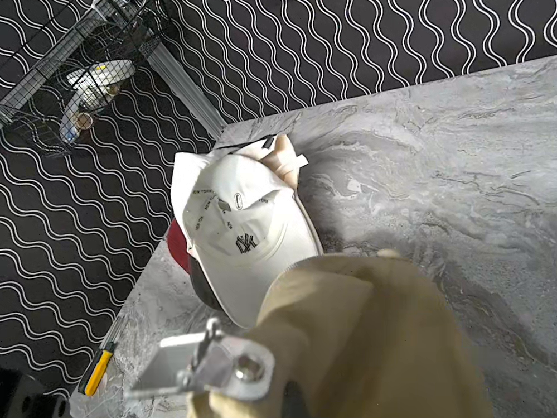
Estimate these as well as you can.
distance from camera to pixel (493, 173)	504mm
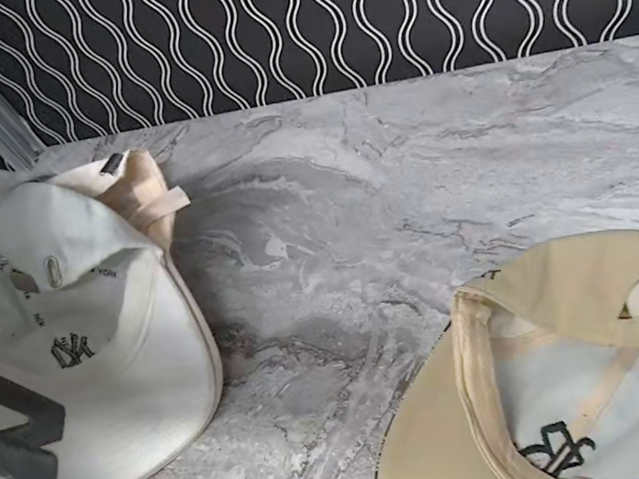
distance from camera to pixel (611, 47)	618mm
